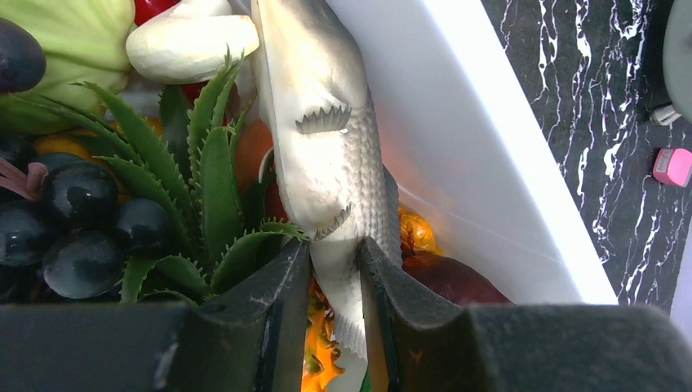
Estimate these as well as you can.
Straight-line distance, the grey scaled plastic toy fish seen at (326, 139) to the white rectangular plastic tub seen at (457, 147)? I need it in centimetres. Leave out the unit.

5.8

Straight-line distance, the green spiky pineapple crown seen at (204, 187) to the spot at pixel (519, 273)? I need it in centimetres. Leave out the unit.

16.7

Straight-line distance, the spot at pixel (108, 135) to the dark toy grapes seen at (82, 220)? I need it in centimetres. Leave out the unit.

2.8

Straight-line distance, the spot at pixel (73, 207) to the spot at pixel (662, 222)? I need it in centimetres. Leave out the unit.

65.6

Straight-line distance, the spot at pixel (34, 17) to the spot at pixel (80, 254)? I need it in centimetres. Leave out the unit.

7.6

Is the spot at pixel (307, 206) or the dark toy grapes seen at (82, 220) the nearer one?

dark toy grapes seen at (82, 220)

